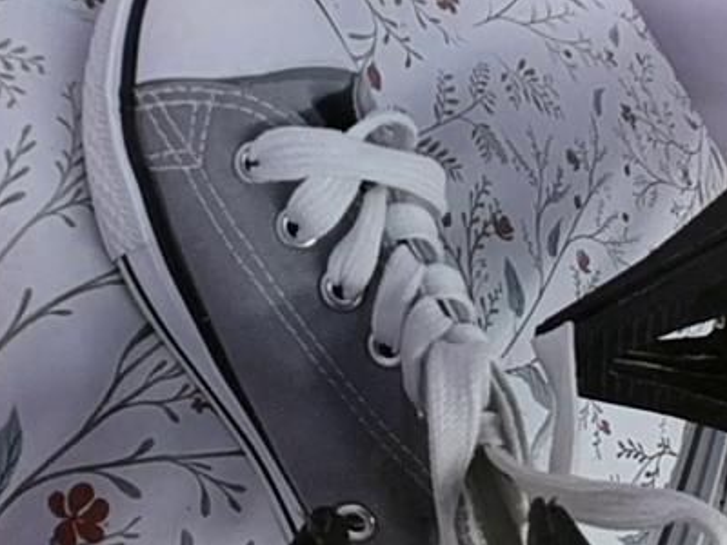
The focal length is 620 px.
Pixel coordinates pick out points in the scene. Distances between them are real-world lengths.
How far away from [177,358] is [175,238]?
0.124 ft

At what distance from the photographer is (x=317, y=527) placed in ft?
0.288

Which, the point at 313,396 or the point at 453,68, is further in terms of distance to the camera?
the point at 453,68

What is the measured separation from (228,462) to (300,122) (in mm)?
87

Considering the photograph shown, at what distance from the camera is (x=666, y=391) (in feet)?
0.451

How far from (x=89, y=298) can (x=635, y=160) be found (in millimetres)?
316

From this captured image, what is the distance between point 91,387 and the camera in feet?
0.453

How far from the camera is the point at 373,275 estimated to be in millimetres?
131

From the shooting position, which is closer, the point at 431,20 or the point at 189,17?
the point at 189,17

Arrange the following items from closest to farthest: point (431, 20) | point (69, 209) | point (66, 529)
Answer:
point (66, 529)
point (69, 209)
point (431, 20)

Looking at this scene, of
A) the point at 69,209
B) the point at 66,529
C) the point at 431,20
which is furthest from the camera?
the point at 431,20

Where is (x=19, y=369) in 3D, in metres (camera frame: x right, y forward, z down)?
(-0.080, 0.128, 0.023)

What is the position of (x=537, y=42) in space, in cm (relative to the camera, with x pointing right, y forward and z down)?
(9.4, 31.6, -12.7)

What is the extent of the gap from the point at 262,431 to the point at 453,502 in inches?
1.87

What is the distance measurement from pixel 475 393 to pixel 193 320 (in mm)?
64

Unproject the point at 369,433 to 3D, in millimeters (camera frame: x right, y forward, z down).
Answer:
(1, 125, 33)

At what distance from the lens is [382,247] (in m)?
0.131

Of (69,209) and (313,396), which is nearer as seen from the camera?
(313,396)

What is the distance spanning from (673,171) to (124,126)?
1.198 ft

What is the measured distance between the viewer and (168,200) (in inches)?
5.03

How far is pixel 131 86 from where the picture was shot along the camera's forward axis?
12.9 centimetres

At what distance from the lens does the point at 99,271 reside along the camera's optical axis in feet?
0.482

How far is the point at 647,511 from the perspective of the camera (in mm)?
88
